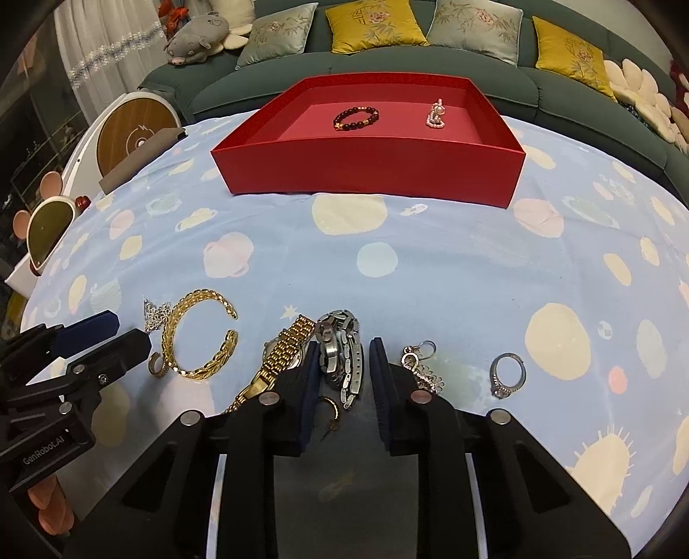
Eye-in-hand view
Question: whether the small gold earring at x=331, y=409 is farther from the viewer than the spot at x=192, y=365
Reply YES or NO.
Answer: NO

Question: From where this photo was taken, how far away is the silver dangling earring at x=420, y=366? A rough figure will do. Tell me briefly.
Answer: 118 mm.

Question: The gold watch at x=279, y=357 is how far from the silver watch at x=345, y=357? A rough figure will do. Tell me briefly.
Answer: About 35 mm.

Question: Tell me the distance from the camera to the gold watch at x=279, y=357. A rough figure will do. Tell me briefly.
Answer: The gold watch at x=279, y=357 sits about 127 mm away.

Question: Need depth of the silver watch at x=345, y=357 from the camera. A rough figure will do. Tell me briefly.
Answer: I'd say 116 mm.

